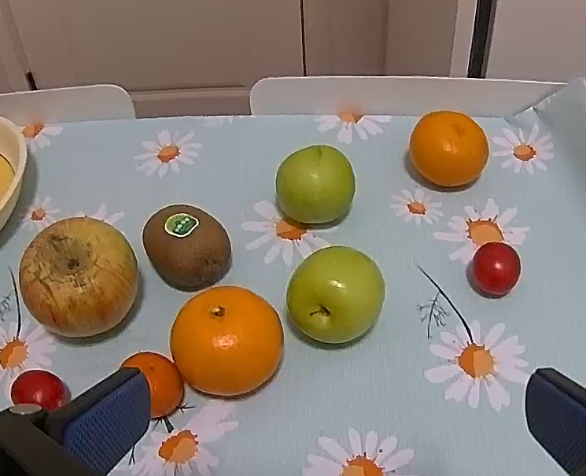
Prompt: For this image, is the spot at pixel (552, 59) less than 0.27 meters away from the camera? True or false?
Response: False.

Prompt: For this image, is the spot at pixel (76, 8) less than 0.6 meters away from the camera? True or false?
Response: False.

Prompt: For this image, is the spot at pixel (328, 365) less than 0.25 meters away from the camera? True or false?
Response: False.

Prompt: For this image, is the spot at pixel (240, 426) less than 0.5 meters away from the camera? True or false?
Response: True.

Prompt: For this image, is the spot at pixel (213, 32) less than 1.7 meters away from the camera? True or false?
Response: True.

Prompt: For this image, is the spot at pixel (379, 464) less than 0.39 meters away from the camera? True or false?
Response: True.

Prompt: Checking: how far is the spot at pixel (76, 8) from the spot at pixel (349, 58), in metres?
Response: About 0.704 meters.

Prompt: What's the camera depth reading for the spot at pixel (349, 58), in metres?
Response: About 1.414 meters.

